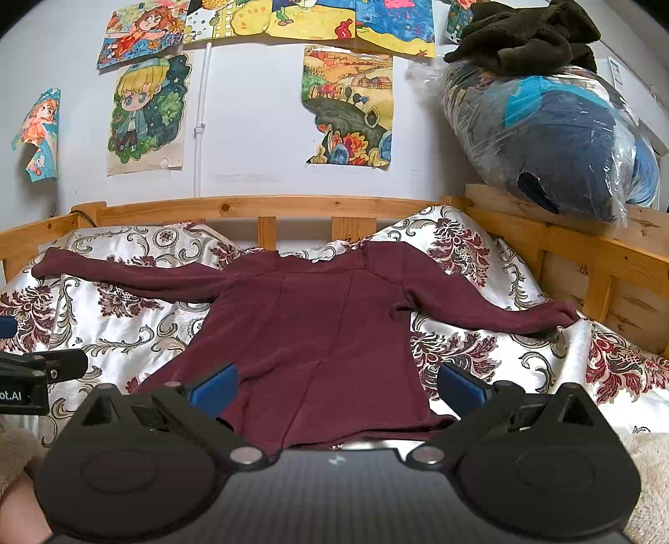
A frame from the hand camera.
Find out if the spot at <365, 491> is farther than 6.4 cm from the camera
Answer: nope
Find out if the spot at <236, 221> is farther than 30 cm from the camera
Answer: yep
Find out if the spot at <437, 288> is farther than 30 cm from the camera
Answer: yep
